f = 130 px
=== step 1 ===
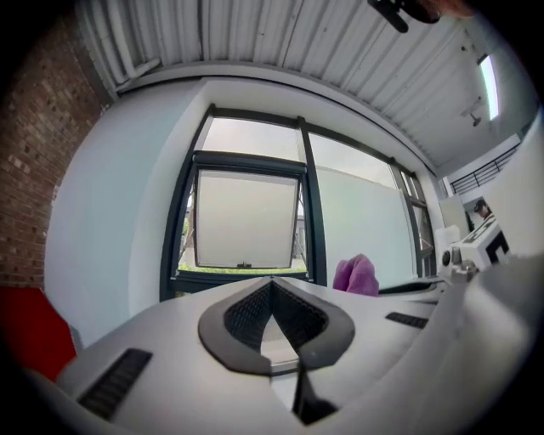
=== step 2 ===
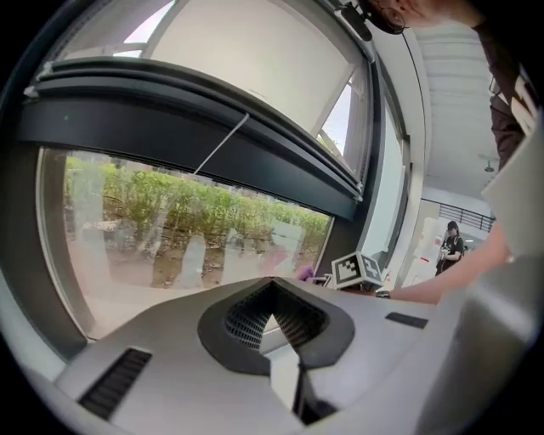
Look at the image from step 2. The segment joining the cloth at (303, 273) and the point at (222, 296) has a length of 314 millimetres.
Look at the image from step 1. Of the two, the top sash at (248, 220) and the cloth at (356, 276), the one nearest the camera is the cloth.
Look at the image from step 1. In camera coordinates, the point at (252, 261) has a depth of 990 millimetres.
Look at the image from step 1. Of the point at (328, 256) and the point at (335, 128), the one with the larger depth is the point at (335, 128).
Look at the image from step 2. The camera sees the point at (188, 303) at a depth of 60 millimetres.
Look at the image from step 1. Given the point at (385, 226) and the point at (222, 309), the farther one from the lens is the point at (385, 226).
